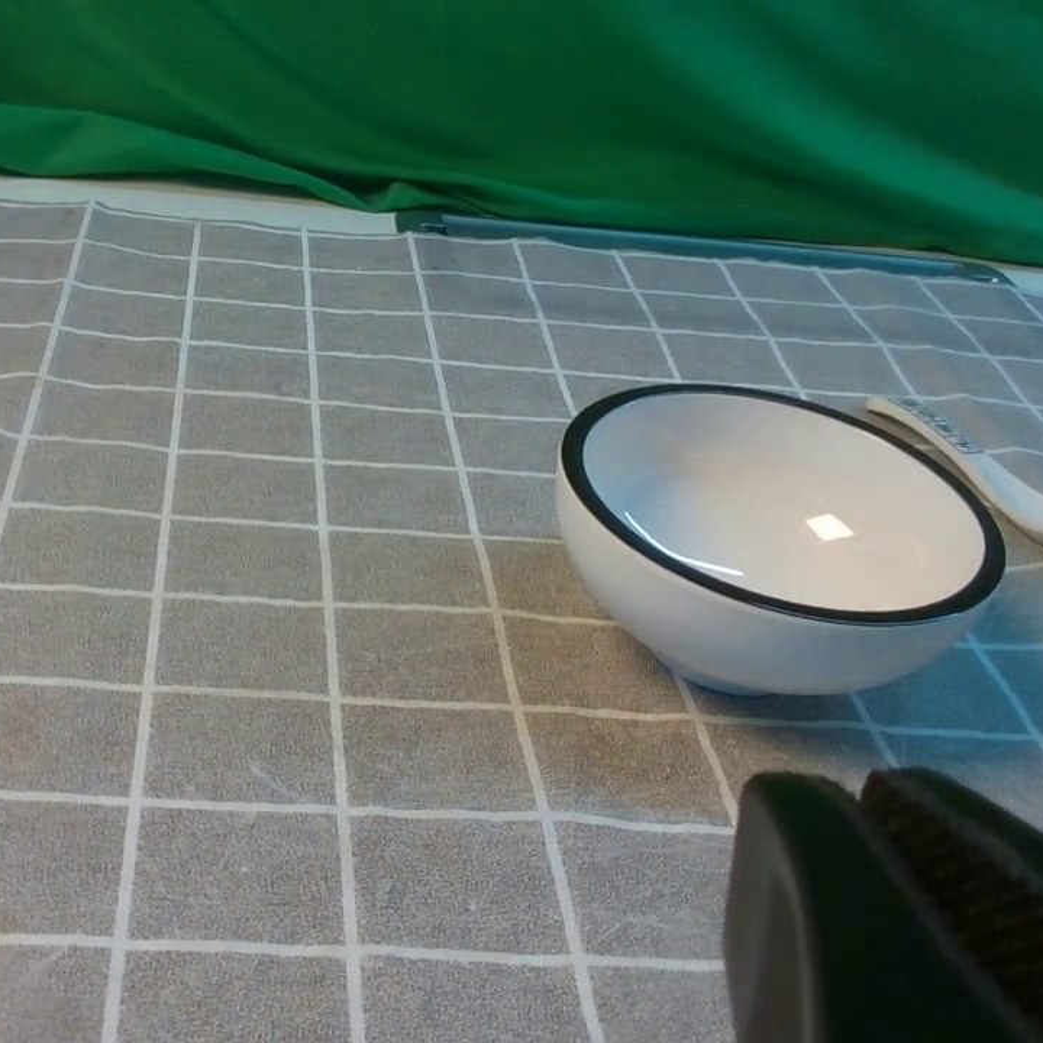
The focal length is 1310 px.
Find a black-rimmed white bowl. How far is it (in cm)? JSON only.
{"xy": [781, 538], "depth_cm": 37.5}
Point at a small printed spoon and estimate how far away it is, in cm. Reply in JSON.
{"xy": [1042, 499], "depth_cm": 44.9}
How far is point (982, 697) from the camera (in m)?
0.370
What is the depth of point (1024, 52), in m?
0.606
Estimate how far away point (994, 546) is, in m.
0.335
